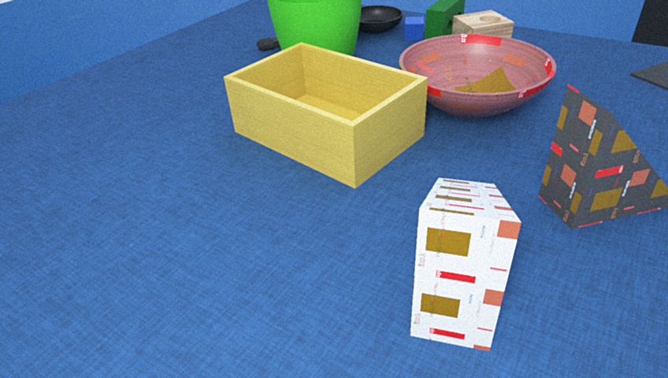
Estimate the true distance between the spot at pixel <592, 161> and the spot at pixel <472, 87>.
26 centimeters
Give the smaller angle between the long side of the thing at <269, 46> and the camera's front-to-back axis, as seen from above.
74 deg
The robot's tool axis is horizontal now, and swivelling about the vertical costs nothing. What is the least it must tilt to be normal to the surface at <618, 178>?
0 deg
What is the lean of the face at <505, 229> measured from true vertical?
0 deg
